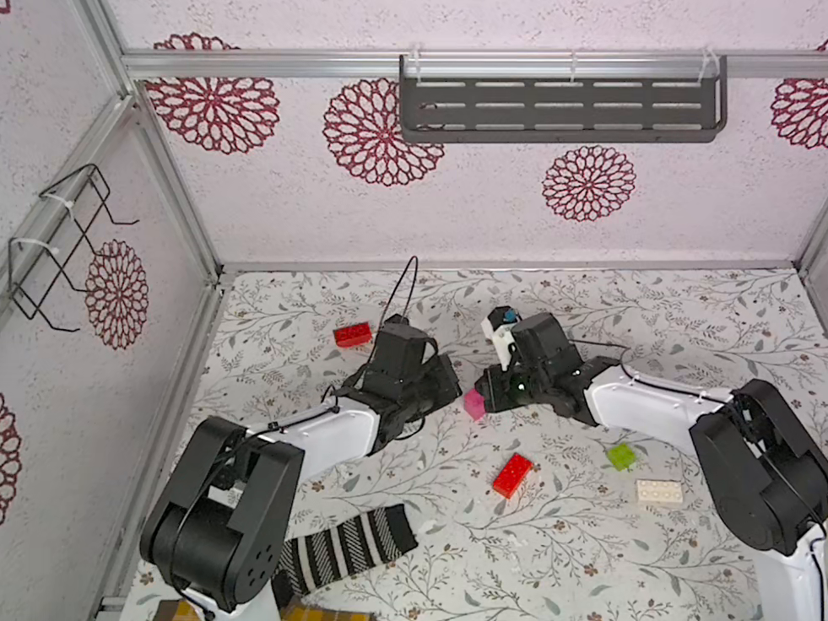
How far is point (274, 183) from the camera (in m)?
1.131
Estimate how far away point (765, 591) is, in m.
0.625
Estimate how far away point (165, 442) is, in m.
1.021
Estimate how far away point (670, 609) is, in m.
0.836
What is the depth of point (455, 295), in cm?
119.8
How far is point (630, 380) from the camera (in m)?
0.695
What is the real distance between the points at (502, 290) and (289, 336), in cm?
40.4
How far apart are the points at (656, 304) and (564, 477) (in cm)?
40.9
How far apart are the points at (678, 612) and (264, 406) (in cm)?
69.6
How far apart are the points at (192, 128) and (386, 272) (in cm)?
41.5
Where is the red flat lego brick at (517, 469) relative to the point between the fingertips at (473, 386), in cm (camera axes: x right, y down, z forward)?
6.7, 12.2, -3.6
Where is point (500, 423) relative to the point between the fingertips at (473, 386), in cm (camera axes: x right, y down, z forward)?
4.3, 6.4, 3.5
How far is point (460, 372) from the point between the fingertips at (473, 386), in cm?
10.2
